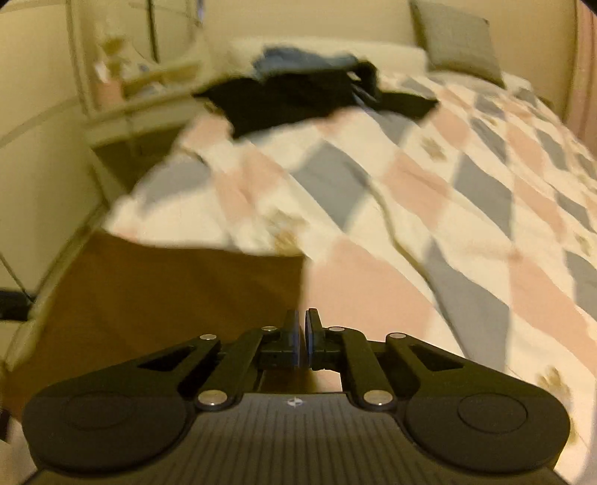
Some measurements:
Measured point to point, the surface at (482, 207) and the surface at (410, 252) are 7.6 in apart.
Measured point to point, the surface at (345, 285) and the surface at (425, 112) are 19.3 in apart.
Measured point to point, the surface at (359, 230) and the surface at (459, 318) are 6.0 in apart.
The surface at (518, 394) has a depth from the camera of 1.8 in.
Of the surface at (410, 252) and the surface at (425, 112), the more remote from the camera is the surface at (425, 112).
Out of the surface at (345, 285) and the surface at (482, 207), the one further from the camera is the surface at (482, 207).
